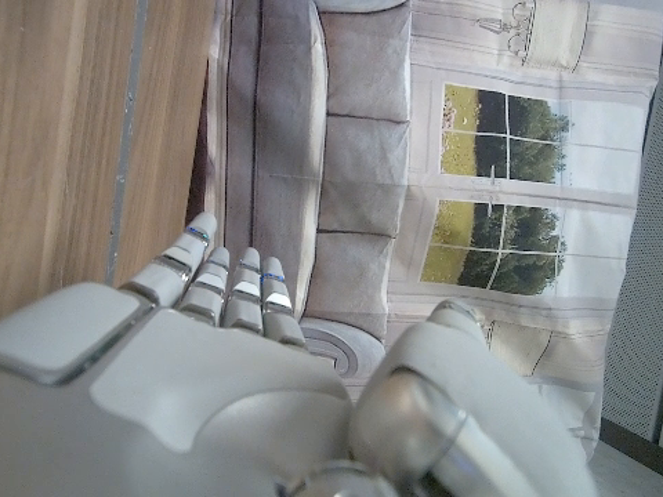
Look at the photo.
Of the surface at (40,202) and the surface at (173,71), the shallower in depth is the surface at (40,202).
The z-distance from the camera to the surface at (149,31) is 10.6 in.
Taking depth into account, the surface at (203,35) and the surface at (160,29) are 7.2 in apart.
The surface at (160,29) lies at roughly 11.5 in from the camera.
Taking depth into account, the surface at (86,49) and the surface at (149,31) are 4.3 in apart.
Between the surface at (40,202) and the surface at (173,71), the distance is 9.6 in.
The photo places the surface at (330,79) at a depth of 20.6 in.
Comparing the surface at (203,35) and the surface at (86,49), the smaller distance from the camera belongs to the surface at (86,49).
